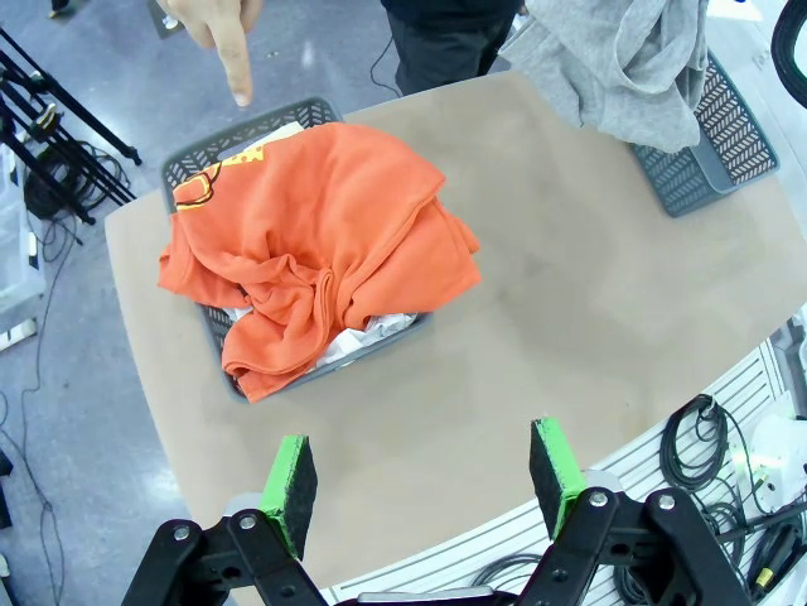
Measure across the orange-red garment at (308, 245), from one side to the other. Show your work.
Physical size ≈ 19.7 cm
Edges: (258, 146), (350, 327)
Size in pixels = √((350 − 258)² + (327 − 146)²) = 203 px
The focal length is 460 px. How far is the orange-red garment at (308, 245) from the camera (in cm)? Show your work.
Distance = focal length × physical size ÷ size in pixels = 460 × 19.7 ÷ 203 = 44.6 cm
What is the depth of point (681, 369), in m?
0.591
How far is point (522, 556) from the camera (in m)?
0.656
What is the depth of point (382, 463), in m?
0.540
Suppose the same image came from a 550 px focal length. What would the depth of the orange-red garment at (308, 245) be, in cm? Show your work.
Distance = focal length × physical size ÷ size in pixels = 550 × 19.7 ÷ 203 = 53.4 cm
